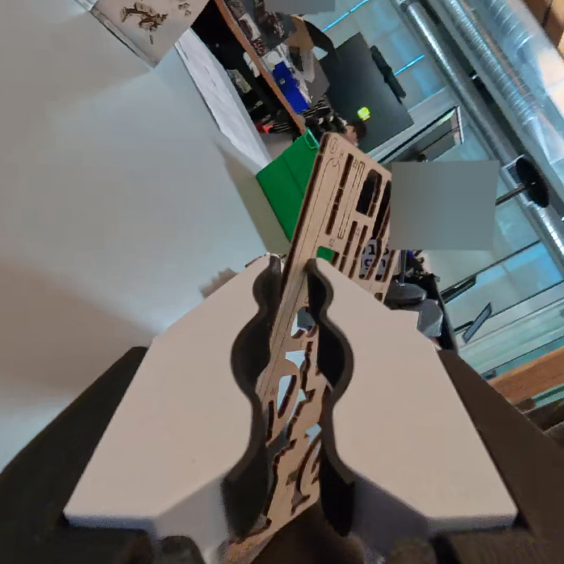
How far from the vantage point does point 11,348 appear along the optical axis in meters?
0.161

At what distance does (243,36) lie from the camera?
2.383 metres

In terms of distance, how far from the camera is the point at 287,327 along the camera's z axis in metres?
0.155

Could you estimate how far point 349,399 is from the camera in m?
0.081

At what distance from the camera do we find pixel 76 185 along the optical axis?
0.829 ft

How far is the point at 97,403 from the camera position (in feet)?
0.270

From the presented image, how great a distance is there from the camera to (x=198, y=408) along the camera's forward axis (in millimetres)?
81

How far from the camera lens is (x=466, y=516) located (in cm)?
6.1

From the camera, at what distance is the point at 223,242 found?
412mm
